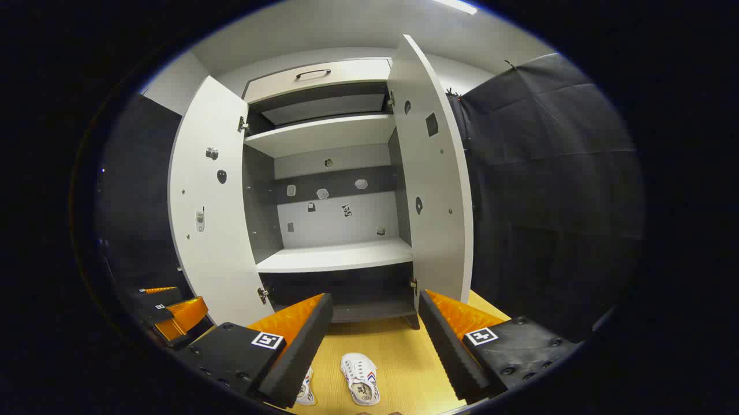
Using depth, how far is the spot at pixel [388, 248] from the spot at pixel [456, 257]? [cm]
Somewhere around 34.7 cm.
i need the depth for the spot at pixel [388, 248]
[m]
Its depth is about 0.585 m.
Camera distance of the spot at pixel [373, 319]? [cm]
Roughly 45.3 cm.
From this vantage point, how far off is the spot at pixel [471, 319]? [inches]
3.3 in.
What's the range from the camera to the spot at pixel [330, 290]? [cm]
Close to 66.0 cm.
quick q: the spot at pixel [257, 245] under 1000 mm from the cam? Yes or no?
yes
